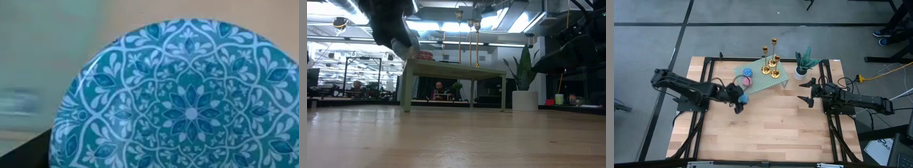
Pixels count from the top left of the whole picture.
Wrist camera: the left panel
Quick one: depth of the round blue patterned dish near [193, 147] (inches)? approximately 3.2 inches
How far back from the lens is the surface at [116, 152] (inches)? approximately 3.2 inches
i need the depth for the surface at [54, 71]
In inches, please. approximately 10.5 inches
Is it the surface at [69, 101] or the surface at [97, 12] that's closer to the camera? the surface at [69, 101]
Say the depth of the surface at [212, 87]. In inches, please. approximately 3.2 inches
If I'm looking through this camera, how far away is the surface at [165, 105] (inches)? approximately 3.2 inches
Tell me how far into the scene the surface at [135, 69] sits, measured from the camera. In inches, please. approximately 3.2 inches
